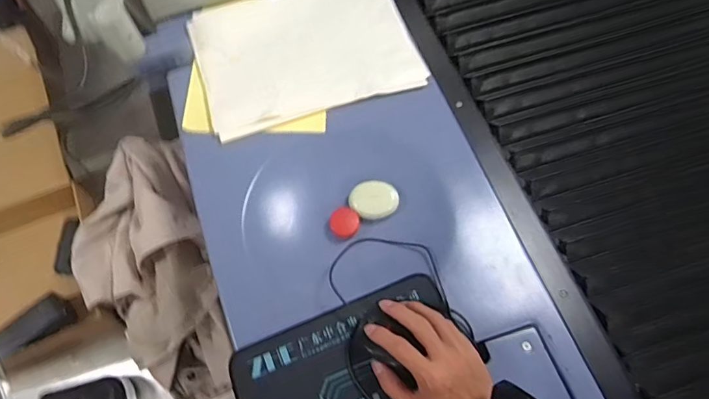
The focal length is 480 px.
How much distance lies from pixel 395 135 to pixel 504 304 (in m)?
0.26

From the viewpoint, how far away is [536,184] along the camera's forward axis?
2.096 ft

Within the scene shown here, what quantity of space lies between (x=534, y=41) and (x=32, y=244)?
0.95m

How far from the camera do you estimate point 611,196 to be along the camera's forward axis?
25.41 inches

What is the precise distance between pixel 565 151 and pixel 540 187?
65mm

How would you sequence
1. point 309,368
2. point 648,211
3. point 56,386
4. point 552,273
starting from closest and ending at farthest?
point 309,368, point 552,273, point 648,211, point 56,386

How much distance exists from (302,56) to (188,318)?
42.6 cm

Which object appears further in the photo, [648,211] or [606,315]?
[648,211]

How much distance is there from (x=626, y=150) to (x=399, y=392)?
1.487 feet

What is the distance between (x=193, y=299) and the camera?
0.72 metres

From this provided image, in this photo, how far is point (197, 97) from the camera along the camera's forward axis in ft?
2.19

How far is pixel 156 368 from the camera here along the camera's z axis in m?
0.71

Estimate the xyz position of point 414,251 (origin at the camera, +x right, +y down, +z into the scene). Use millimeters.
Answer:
(72, 63, 605)

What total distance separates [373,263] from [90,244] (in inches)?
18.82

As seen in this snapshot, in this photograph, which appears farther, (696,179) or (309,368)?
(696,179)

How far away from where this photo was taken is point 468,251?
1.956ft

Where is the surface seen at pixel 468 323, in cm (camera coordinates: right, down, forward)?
(12.6, 13.8, 55.4)

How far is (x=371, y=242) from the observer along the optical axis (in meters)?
0.62

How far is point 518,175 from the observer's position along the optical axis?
64.6 centimetres

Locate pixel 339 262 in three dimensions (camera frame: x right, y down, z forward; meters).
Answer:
(-0.020, 0.078, 0.602)

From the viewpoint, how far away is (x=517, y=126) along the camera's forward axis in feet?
2.19

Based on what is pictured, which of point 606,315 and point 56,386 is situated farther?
point 56,386

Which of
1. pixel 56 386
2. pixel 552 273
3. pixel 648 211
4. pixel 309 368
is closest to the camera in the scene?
pixel 309 368
